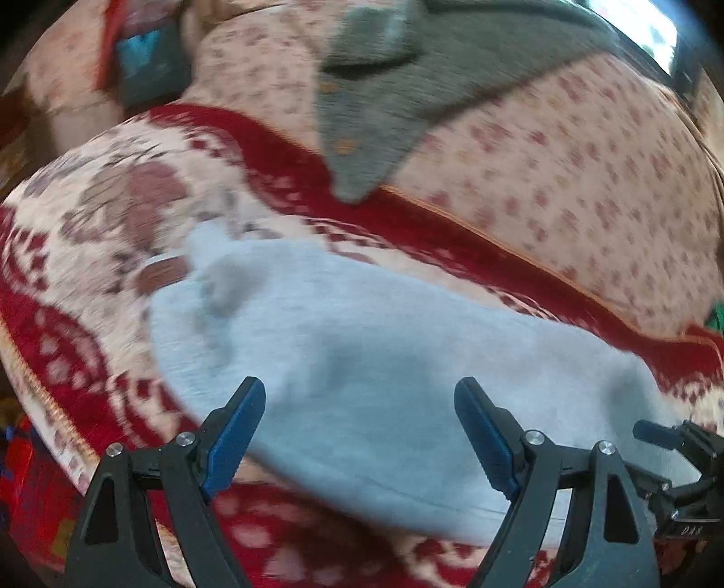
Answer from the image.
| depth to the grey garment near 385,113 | 13 inches |
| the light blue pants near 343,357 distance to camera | 7 inches |
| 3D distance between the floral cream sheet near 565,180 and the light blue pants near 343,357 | 18 inches |
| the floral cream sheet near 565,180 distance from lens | 13 inches |
